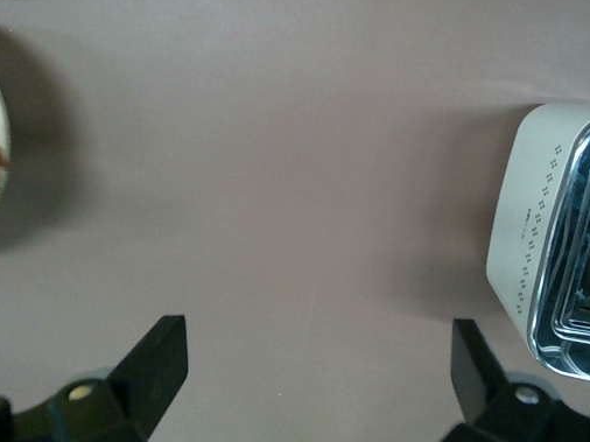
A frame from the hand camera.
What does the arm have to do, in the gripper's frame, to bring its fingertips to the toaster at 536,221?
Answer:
right: 18.7 centimetres; down: 2.4 centimetres; forward: 25.8 centimetres
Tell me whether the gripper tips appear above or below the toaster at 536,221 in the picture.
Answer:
below
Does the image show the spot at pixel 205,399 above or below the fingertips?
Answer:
below
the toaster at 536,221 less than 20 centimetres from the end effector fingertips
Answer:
no
